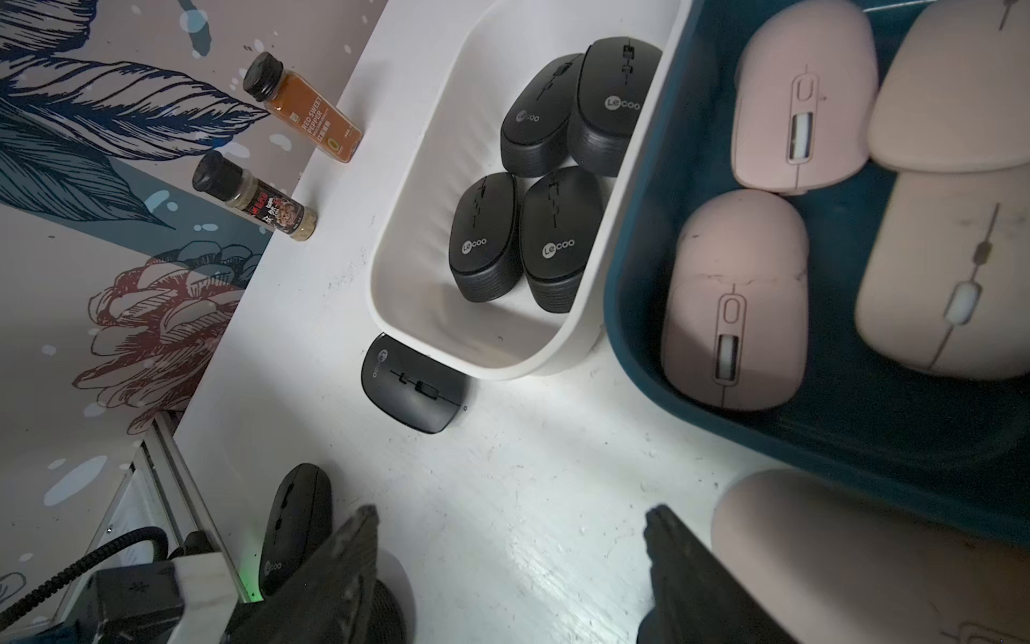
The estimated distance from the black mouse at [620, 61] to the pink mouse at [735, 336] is 17.3 centimetres.
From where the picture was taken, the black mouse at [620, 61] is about 22.5 centimetres away.
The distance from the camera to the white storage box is 25.7 centimetres.
